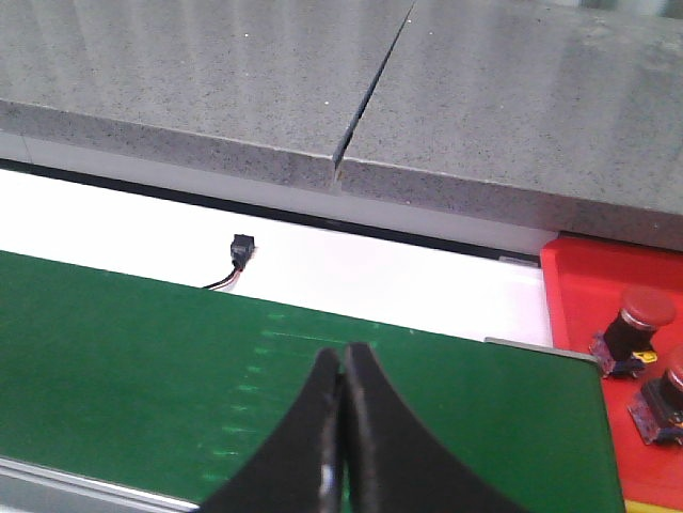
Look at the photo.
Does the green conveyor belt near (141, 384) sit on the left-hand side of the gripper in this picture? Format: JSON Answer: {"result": true}
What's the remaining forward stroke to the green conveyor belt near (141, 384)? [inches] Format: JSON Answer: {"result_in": 7.0}
